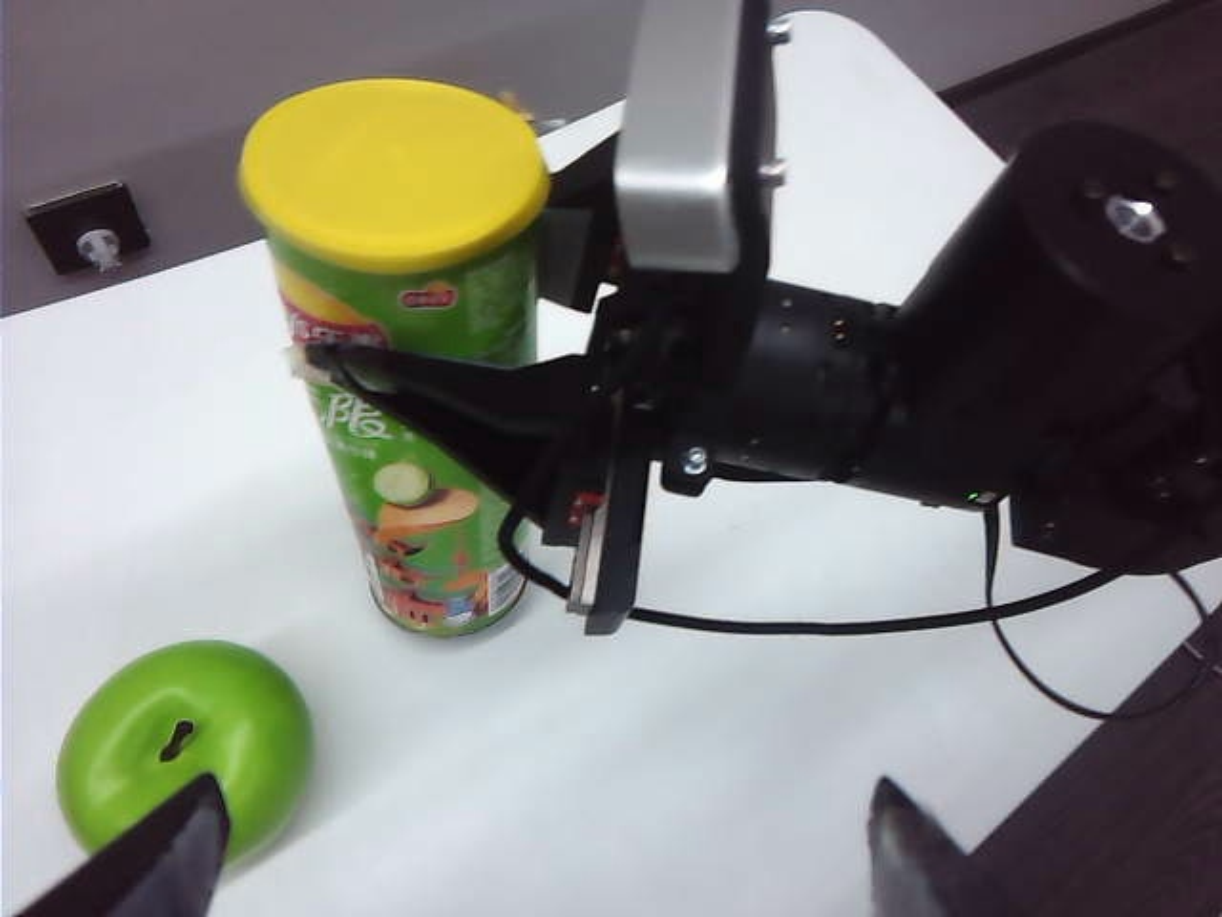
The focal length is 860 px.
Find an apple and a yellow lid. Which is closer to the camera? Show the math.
Apple: at (197, 707), depth ≈ 29.1 cm
Yellow lid: at (384, 176), depth ≈ 20.1 cm
Compare the depths: 20.1 < 29.1
Closer to the camera: yellow lid
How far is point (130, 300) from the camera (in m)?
0.42
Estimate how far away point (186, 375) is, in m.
0.41
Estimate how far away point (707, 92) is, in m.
0.17
